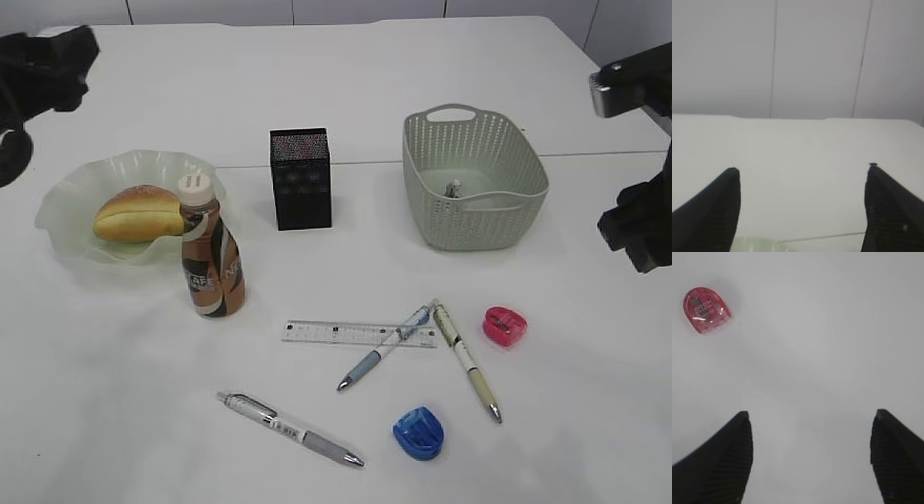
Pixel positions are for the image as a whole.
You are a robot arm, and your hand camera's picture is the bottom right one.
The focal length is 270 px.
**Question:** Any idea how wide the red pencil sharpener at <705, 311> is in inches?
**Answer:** 1.4

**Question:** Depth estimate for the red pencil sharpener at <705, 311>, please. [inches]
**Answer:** 10.4

